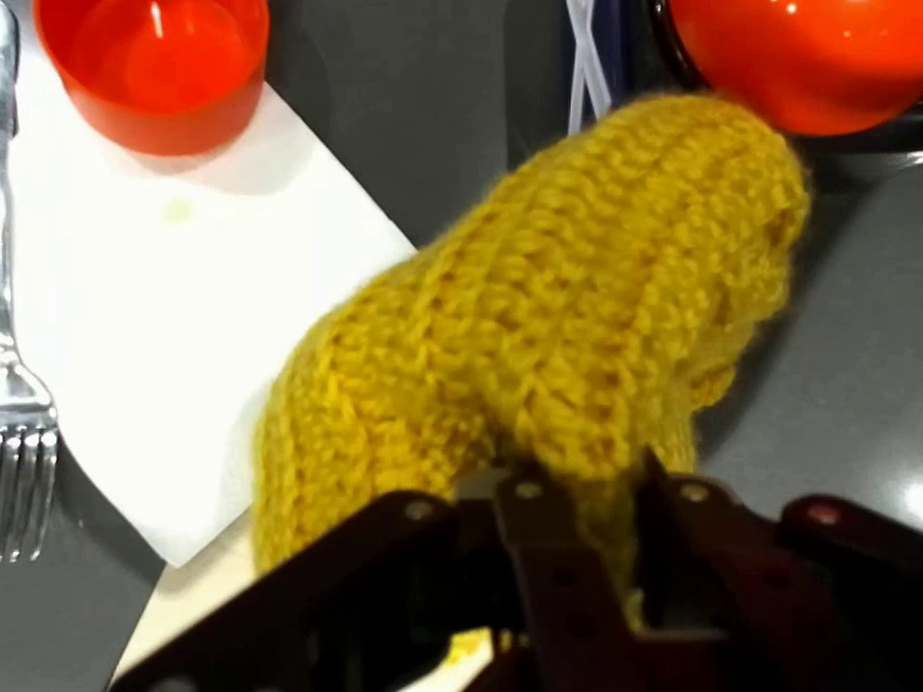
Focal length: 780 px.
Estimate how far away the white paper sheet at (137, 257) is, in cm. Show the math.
Actual size ≈ 14.2 cm
Edges: (23, 362), (294, 113)
Size in pixels = √((294 − 23)² + (362 − 113)²) = 368 px
Depth = focal length × actual size ÷ size in pixels = 780 × 14.2 ÷ 368 = 30.1 cm
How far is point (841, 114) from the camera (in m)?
0.219
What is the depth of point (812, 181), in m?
0.308
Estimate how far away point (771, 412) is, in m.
0.310
